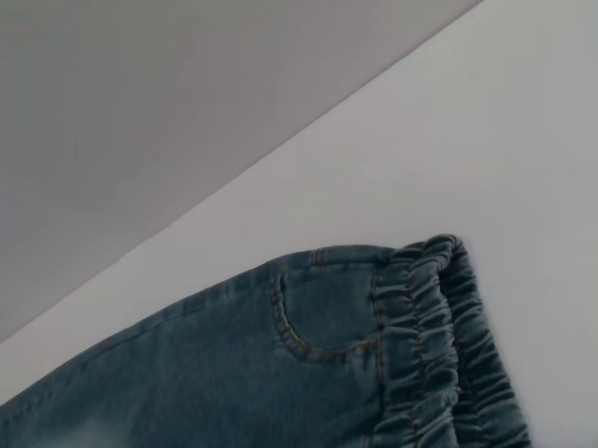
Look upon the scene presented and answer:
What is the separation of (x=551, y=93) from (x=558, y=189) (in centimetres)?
7.1

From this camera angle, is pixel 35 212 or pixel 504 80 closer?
pixel 504 80

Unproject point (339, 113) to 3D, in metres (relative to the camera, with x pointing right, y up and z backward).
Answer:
(0.028, 0.093, -0.467)

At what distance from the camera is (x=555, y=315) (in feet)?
0.875

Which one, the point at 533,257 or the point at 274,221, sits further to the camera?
the point at 274,221

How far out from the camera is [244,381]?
0.363m

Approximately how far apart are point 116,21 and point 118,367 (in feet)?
0.871

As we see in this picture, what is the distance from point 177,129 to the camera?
470mm

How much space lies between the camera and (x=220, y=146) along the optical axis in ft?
1.611

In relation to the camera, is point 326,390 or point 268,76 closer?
point 326,390

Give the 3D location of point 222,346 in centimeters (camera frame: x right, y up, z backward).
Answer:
(-5.7, -8.4, -39.2)

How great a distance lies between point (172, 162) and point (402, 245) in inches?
9.45

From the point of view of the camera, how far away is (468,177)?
1.119 feet

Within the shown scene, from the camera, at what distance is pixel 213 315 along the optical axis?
41.4 centimetres

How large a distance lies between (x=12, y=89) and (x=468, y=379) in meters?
0.374

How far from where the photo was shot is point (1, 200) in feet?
1.630

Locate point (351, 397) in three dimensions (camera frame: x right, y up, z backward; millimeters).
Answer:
(25, -91, -300)

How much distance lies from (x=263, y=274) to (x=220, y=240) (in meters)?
0.089

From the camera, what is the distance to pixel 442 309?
283 mm

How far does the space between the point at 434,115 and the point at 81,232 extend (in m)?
0.345

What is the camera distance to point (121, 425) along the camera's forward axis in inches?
16.69
